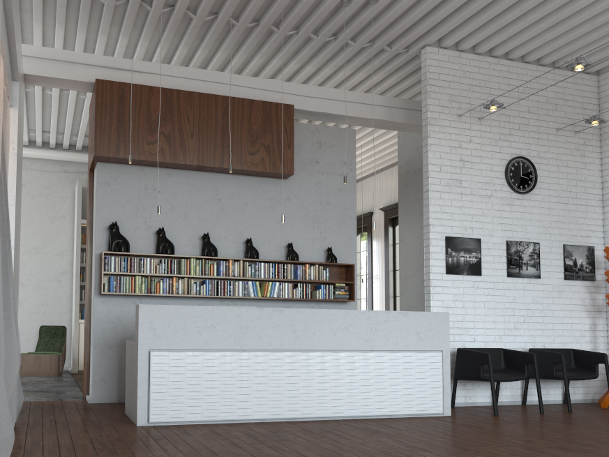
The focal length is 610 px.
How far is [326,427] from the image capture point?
18.8 ft

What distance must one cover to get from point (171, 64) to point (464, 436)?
6100mm

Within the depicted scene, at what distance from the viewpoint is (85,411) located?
6221 mm

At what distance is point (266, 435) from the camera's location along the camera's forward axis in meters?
5.17

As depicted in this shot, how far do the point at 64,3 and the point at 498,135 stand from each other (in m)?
5.62

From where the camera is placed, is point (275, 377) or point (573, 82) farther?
point (573, 82)

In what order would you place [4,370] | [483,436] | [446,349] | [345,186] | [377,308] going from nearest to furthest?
[4,370]
[483,436]
[446,349]
[345,186]
[377,308]

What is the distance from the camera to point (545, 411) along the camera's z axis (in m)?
7.40

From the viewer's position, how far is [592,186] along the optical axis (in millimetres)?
9056

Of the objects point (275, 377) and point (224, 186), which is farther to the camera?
point (224, 186)

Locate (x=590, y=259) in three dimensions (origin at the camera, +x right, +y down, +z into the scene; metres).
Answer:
(3.86, 0.44, 8.85)

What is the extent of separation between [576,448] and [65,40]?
7.39 m

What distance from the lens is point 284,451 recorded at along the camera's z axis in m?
4.55

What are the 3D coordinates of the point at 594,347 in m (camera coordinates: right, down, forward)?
(3.87, 1.62, 8.68)

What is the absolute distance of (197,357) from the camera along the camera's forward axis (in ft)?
18.8

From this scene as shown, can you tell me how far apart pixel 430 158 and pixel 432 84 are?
0.97 m

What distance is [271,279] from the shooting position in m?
7.81

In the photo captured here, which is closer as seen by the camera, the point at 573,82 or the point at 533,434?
the point at 533,434

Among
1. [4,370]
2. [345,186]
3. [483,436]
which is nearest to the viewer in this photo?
[4,370]

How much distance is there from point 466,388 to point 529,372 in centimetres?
86

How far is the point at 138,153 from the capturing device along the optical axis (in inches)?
287

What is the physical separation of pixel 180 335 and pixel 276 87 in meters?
4.04

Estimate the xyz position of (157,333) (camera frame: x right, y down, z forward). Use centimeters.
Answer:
(-140, 99, 562)
